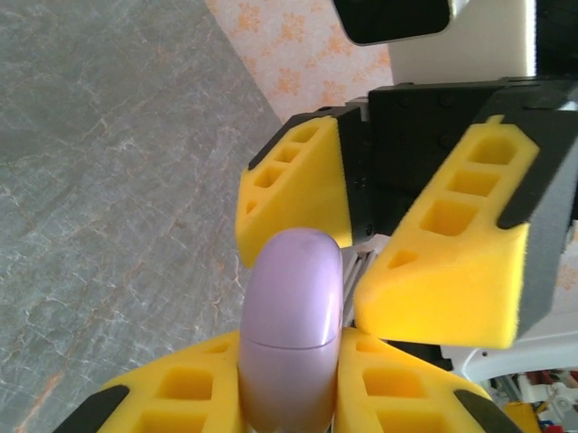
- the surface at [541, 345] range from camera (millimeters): 350
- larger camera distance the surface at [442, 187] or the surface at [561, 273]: surface at [561, 273]
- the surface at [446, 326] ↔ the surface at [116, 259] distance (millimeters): 295
